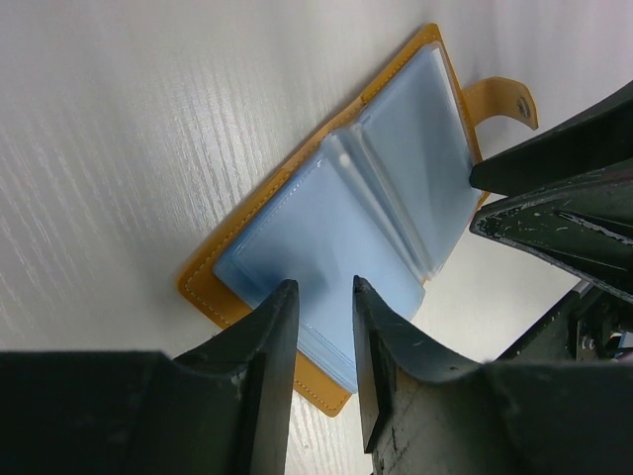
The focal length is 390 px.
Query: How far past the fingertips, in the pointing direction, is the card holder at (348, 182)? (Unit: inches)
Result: 1.4 inches
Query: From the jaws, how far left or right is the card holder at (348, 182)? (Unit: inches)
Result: 0.4 inches to the right
